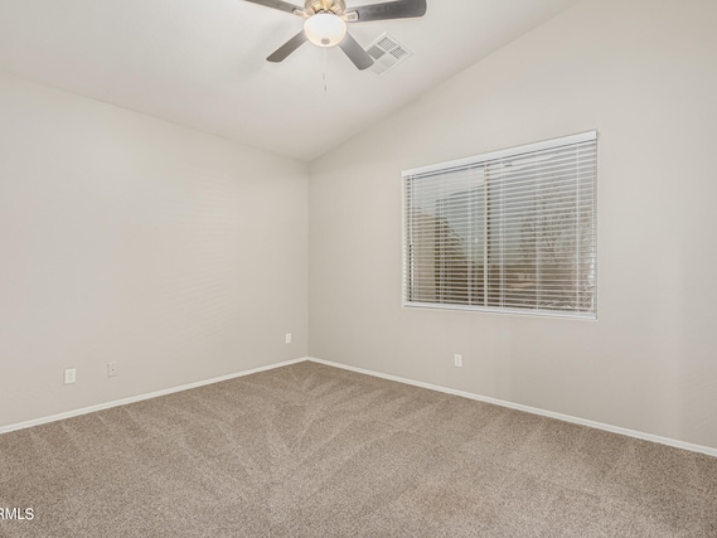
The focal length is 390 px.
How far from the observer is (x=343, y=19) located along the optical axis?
2.24m

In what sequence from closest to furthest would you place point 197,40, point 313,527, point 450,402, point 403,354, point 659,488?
1. point 313,527
2. point 659,488
3. point 197,40
4. point 450,402
5. point 403,354

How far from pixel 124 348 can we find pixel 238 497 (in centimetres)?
207

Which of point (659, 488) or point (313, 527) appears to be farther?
point (659, 488)

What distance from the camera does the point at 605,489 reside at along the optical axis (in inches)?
84.0

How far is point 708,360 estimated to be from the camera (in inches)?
101

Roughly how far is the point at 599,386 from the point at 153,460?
313 cm

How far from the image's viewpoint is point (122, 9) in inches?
94.5

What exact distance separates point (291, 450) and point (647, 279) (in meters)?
2.69

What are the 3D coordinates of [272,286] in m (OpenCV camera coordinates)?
(-1.04, 0.21, 4.68)

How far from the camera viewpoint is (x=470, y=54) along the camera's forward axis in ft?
11.3

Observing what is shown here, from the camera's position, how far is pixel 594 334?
298cm

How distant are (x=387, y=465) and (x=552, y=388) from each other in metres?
1.62

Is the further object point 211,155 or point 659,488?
point 211,155

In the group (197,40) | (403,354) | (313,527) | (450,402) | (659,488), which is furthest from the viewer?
(403,354)

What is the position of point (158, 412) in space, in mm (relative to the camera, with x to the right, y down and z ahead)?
(-1668, 1195, 3199)

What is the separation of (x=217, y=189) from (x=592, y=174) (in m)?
3.46

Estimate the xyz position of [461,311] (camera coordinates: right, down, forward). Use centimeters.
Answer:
(98, 41, 373)

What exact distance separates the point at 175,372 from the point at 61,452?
1.33 m

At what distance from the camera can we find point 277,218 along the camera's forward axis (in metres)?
4.73

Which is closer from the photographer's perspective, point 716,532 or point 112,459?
point 716,532

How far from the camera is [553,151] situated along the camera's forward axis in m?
3.20

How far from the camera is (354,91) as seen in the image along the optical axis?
144 inches
